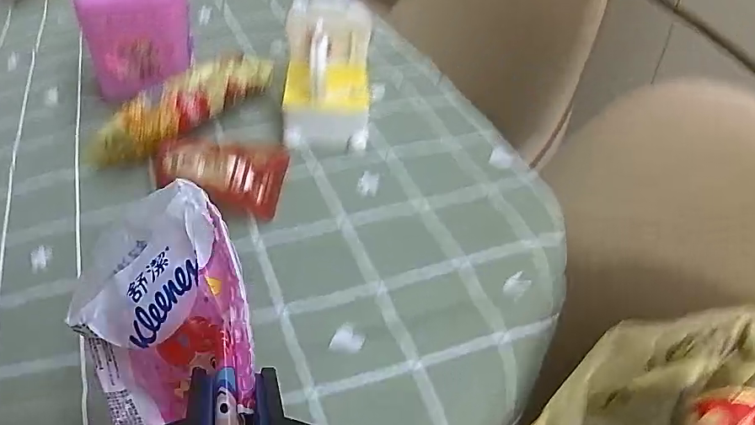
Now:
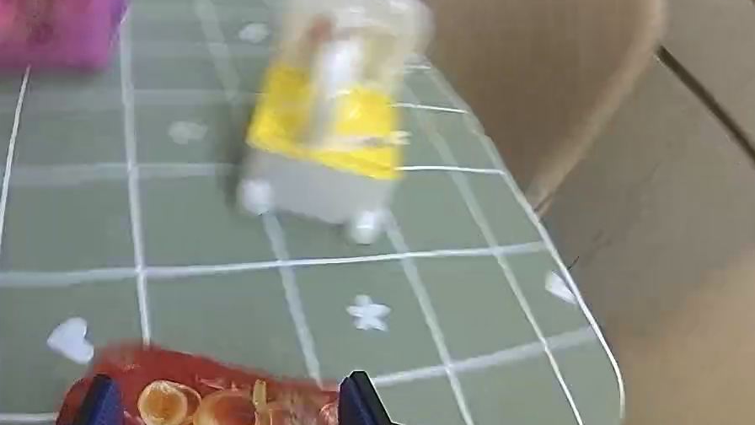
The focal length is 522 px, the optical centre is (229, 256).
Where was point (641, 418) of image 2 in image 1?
[581, 225]
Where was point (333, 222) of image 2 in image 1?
[340, 141]
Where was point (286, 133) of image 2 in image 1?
[303, 99]
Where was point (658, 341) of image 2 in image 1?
[575, 170]
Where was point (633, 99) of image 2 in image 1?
[621, 29]
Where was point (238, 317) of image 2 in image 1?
[295, 195]
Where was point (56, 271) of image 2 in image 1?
hidden
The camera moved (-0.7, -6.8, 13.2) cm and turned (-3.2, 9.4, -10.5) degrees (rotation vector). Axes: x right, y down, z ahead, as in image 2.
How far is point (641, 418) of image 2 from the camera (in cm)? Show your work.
Same point in image 1: (581, 225)
Lens distortion: too large to triangulate
Estimated depth: about 16.1 cm
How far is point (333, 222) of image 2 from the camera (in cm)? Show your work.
Same point in image 1: (340, 141)
Lens distortion: small
With the camera's turn undone = (340, 141) rotated by (3.2, -9.4, 10.5) degrees = (275, 128)
Shift in y = 128 - 222 = -94 px
Pixels from centre = 128 - 256 = -128 px
Depth = (focal length * move down - pixels from centre * move ahead) / shift = (522 * (-6.8) - (-128) * 13.2) / (-94) = (-3549.6 - (-1689.6)) / (-94) = -1860 / (-94) = 19.8 cm
